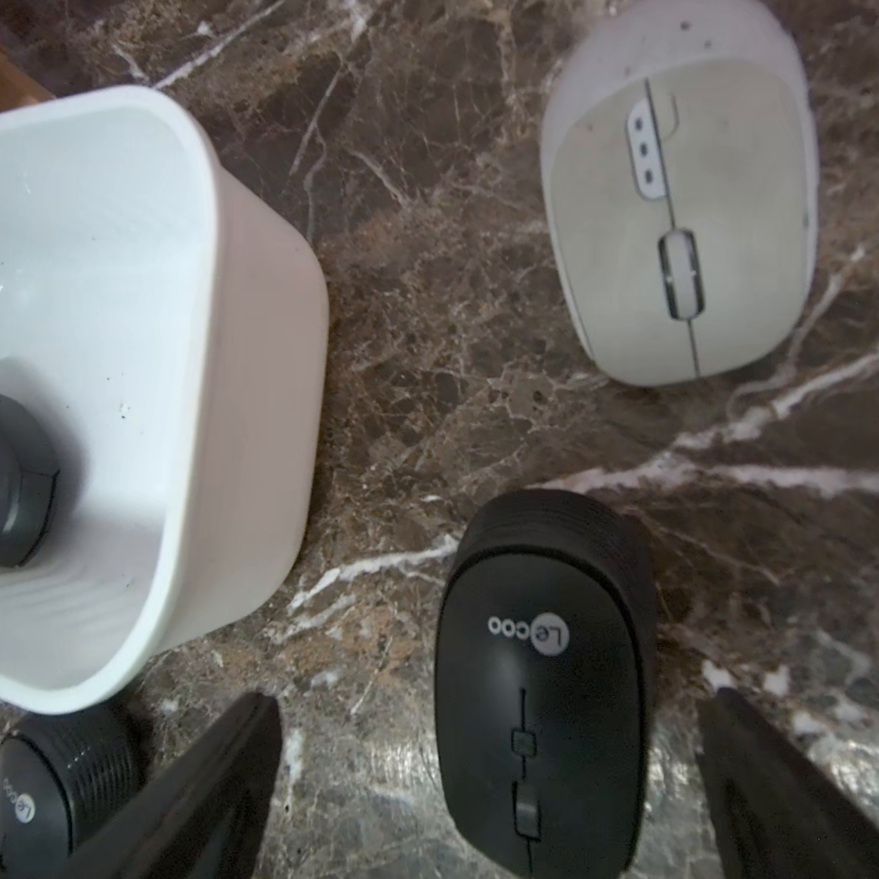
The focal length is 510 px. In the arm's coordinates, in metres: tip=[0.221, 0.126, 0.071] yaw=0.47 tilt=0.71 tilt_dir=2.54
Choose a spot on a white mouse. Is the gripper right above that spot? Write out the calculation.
White mouse: at (680, 152)
Where the gripper would land: (534, 672)
Gap right in the picture ~ 0.039 m
Gap up in the picture ~ 0.112 m
Picture right, in the arm's axes = (cos(yaw), sin(yaw)) = (cos(0.47), sin(0.47)) = (0.892, 0.453)
Picture up, in the arm's axes = (-sin(yaw), cos(yaw)) = (-0.453, 0.892)
Move = gap right * picture right + gap up * picture up = 0.039 * (0.892, 0.453) + 0.112 * (-0.453, 0.892) = (-0.016, 0.118) m
New position = tip + move = (0.221, 0.126) + (-0.016, 0.118) = (0.205, 0.244) m
Length of the move = sqrt((-0.016)**2 + 0.118**2) = 0.119 m
Lined up (within 0.02 m)? 0.119 >= 0.02, so no
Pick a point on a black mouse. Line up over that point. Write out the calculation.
Black mouse: at (549, 617)
Where the gripper would land: (534, 672)
Gap right in the picture ~ 0.005 m
Gap up in the picture ~ 0.013 m
Picture right, in the arm's axes = (cos(yaw), sin(yaw)) = (cos(0.47), sin(0.47)) = (0.892, 0.453)
Picture up, in the arm's axes = (-sin(yaw), cos(yaw)) = (-0.453, 0.892)
Move = gap right * picture right + gap up * picture up = 0.005 * (0.892, 0.453) + 0.013 * (-0.453, 0.892) = (-0.001, 0.014) m
New position = tip + move = (0.221, 0.126) + (-0.001, 0.014) = (0.220, 0.140) m
Length of the move = sqrt((-0.001)**2 + 0.014**2) = 0.014 m
Already lined up (within 0.02 m)? 0.014 < 0.02, so yes
